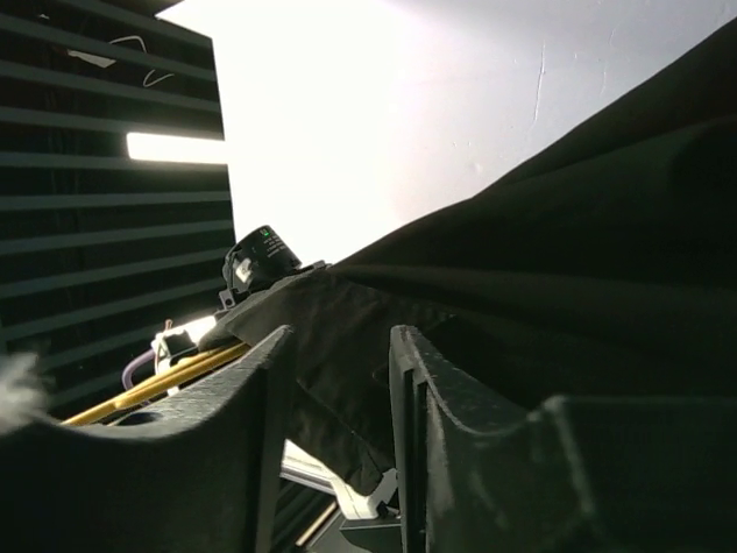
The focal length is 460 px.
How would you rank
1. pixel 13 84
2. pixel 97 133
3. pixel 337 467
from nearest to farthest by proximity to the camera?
1. pixel 337 467
2. pixel 13 84
3. pixel 97 133

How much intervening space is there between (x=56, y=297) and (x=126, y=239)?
39.3 centimetres

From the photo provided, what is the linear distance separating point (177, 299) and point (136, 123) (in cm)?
90.9

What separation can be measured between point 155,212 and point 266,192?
1636 millimetres

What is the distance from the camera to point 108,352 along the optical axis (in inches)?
84.96

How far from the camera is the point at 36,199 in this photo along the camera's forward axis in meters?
1.889

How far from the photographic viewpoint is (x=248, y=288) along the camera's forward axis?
17.77 inches

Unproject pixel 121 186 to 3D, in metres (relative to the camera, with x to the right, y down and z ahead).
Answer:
(-1.182, -0.429, 2.183)

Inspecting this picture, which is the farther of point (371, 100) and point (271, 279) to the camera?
point (371, 100)

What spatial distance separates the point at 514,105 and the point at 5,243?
2025mm

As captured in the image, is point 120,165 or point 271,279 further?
point 120,165

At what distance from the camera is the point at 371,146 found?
0.780 meters

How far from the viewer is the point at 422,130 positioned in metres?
0.730

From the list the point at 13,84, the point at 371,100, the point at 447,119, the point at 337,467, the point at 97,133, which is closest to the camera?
the point at 337,467

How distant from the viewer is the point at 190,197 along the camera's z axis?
2.415 meters

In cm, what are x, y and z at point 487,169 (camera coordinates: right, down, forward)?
(17.9, -16.1, 69.0)

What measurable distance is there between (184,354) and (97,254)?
2.086 m

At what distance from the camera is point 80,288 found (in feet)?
6.798

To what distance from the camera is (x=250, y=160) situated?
0.926m

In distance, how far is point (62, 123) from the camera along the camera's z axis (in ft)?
6.401

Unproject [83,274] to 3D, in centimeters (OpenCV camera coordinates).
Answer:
(-128.6, -1.0, 204.8)

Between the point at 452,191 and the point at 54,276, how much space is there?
76.52 inches

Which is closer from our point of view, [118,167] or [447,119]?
[447,119]
